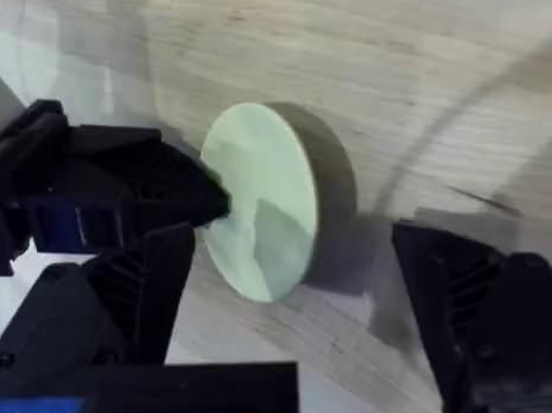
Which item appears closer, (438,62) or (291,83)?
(438,62)

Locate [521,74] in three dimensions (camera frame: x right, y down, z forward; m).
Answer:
(0.110, -0.059, 0.190)

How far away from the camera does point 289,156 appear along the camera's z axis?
9.02 inches

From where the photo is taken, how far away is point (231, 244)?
27.8 cm

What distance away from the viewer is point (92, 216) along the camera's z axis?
22.9cm

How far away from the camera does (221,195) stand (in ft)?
0.884

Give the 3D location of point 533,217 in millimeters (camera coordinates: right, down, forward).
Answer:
(118, 5, 195)

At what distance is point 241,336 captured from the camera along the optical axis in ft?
0.989

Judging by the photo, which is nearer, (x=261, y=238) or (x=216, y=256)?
(x=261, y=238)

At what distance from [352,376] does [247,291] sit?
8.0 cm

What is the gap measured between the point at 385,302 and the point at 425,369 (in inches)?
1.58

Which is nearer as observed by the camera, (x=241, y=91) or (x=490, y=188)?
(x=490, y=188)

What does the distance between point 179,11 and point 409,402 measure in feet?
0.920

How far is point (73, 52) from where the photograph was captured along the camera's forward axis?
354 millimetres

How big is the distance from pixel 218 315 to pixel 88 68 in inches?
8.56

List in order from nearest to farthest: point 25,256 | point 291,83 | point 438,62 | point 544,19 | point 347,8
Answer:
point 544,19
point 438,62
point 347,8
point 291,83
point 25,256

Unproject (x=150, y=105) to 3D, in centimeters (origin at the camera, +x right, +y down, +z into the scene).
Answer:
(-9.0, -7.3, 31.5)

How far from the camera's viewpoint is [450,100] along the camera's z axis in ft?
0.681

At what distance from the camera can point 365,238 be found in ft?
0.792

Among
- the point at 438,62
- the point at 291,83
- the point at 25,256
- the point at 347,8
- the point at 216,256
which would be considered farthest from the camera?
the point at 25,256

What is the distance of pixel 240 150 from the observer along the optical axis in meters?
0.261

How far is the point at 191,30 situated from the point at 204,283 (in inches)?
6.81

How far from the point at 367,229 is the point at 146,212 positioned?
0.121 meters
